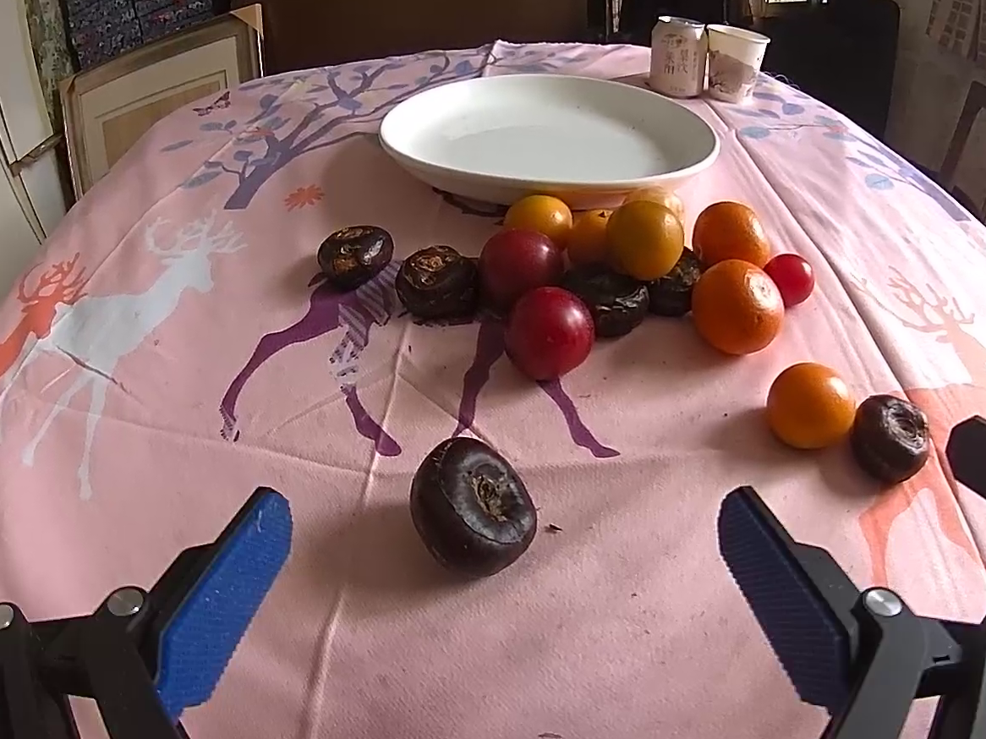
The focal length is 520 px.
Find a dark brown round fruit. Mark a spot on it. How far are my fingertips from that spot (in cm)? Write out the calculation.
Where the fingertips would meet: at (502, 484), depth ~ 13.1 cm
Dark brown round fruit: at (473, 506), depth ~ 15.1 cm
Forward = object depth - fingertip depth = 15.1 - 13.1 = 2.0 cm
Right of the fingertips ~ -0.9 cm
Down from the fingertips ~ 1.3 cm
Total distance = sqrt(forward**2 + right**2 + down**2) = sqrt(2.0**2 + (-0.9)**2 + 1.3**2) = 2.5 cm
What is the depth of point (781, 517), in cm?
16.6
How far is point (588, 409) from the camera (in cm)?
21.3
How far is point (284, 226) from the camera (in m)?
0.330
